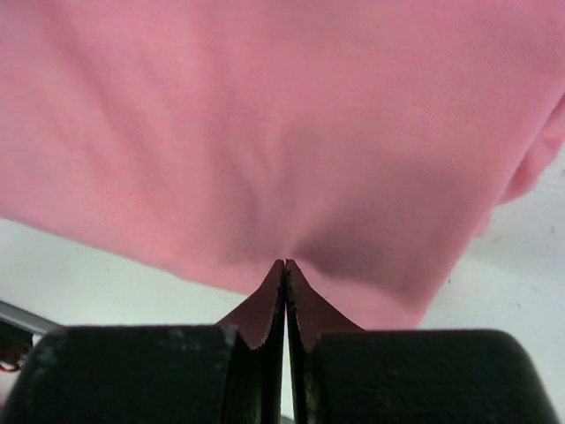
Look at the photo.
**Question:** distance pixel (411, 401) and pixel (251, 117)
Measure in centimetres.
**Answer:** around 11.2 centimetres

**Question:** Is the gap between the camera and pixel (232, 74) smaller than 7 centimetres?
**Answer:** nope

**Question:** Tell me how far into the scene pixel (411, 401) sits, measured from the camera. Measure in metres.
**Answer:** around 0.029 metres

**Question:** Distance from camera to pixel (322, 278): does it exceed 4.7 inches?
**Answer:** yep

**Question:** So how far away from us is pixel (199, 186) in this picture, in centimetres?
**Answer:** around 14.5 centimetres

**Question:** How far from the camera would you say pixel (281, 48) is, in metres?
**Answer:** around 0.110 metres

